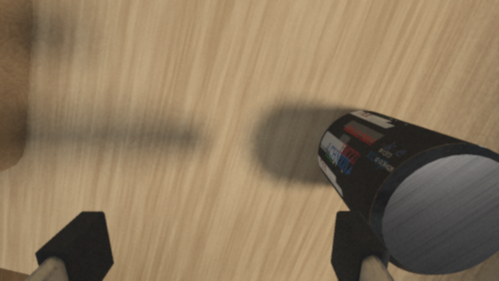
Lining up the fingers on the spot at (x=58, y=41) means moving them 144 mm left and 85 mm up.
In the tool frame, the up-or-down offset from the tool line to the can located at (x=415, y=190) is 10 mm up.
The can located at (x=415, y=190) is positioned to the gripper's right.
